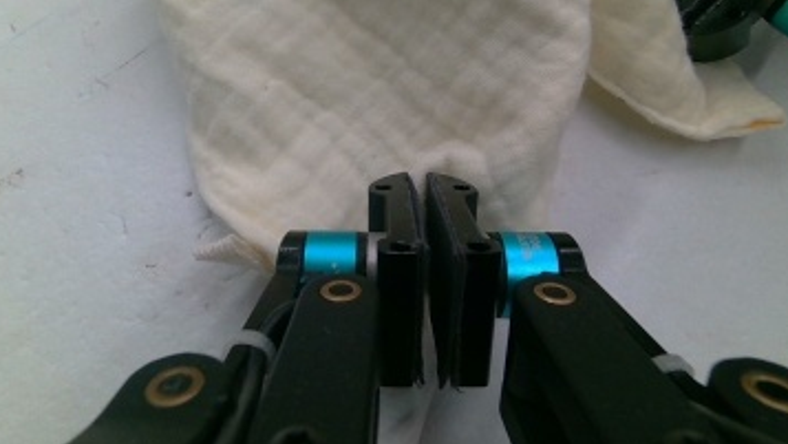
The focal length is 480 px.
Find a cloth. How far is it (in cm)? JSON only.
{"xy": [378, 60], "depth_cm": 11.4}
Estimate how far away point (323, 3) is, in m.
0.116
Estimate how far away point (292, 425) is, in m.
0.049
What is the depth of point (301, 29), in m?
0.117
